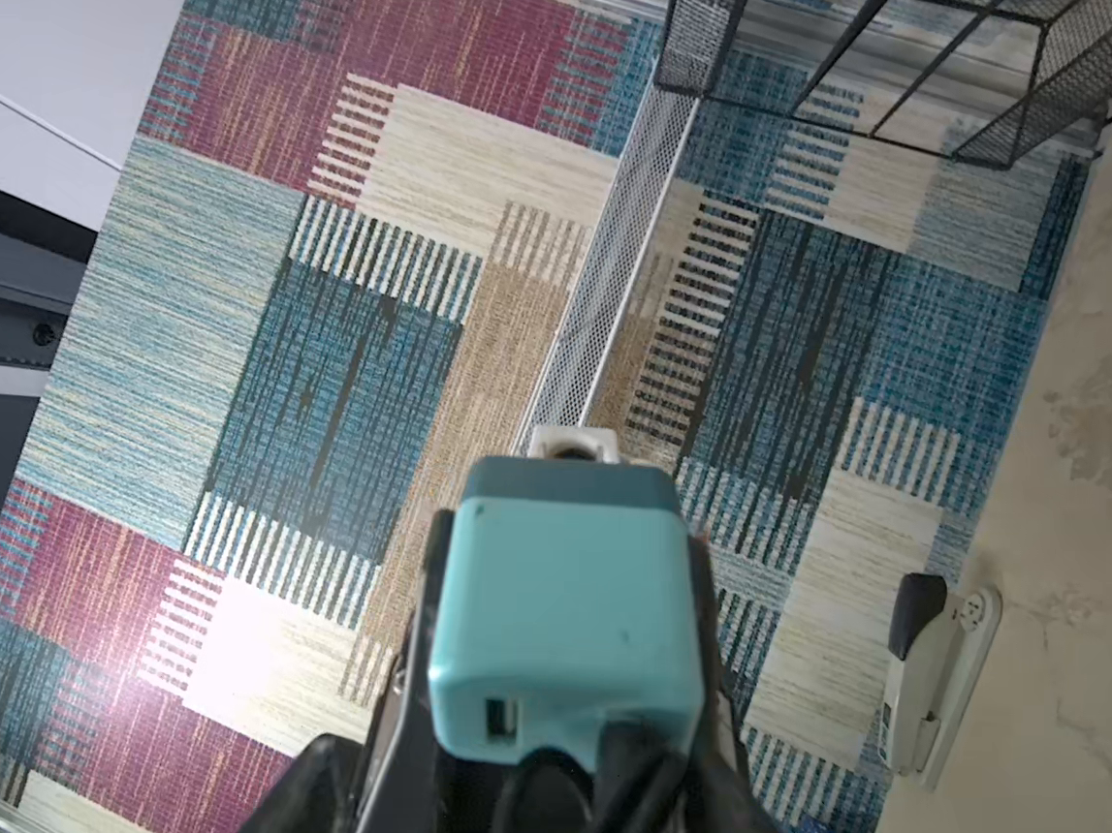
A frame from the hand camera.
1. What does the square blue power strip measure across, in millimetres?
about 37 millimeters
2. Camera distance of the square blue power strip, in millimetres?
about 92 millimeters
